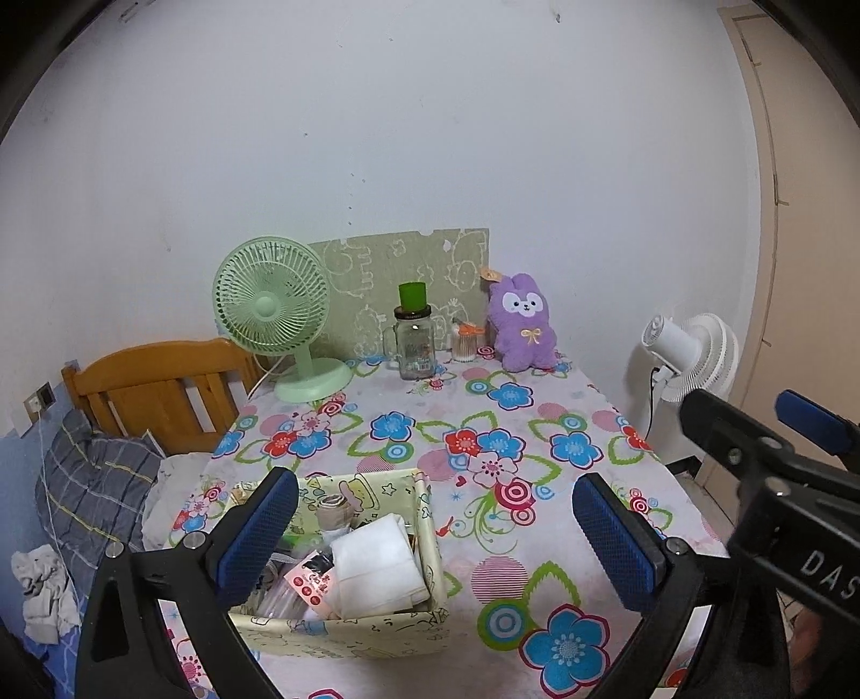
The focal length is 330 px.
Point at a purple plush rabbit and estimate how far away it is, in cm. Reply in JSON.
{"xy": [523, 329], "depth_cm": 65.8}
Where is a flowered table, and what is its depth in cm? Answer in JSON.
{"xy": [484, 430], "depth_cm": 50.8}
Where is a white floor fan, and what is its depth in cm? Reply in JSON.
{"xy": [691, 361], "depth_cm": 65.6}
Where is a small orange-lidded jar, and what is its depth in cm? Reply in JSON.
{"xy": [465, 344], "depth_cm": 71.7}
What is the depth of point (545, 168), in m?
0.62
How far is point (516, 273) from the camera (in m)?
0.73
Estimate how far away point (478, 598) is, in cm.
26.7
